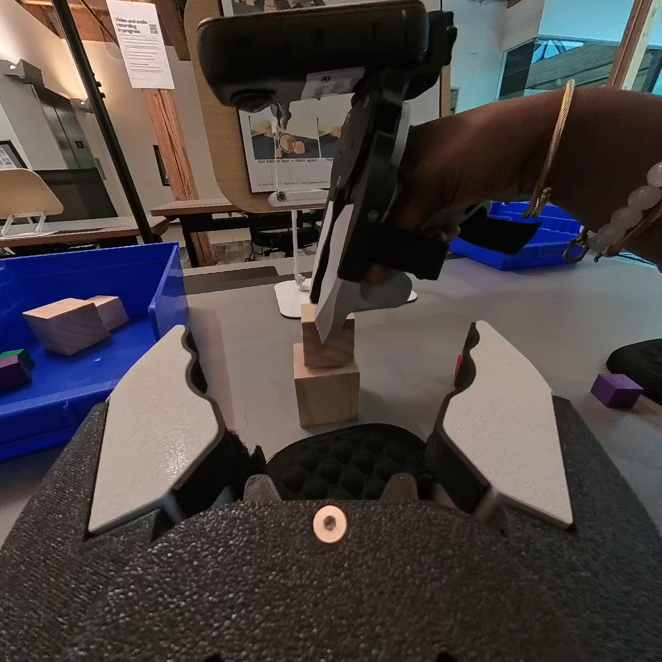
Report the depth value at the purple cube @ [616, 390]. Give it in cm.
22.6
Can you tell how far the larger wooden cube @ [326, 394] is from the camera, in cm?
21.7
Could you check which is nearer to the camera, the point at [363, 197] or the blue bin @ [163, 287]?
point at [363, 197]
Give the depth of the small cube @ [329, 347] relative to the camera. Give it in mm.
205
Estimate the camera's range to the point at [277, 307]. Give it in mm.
451
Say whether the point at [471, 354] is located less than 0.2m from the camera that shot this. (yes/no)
yes
